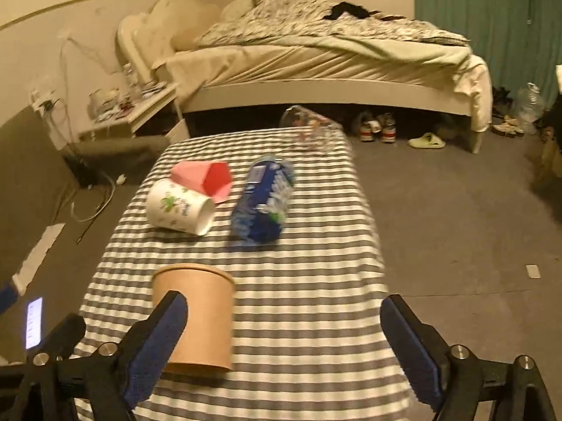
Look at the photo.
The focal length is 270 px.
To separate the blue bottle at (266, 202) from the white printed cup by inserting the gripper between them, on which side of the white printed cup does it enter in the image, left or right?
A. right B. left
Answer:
A.
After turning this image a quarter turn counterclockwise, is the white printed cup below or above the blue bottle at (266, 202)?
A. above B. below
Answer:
B.
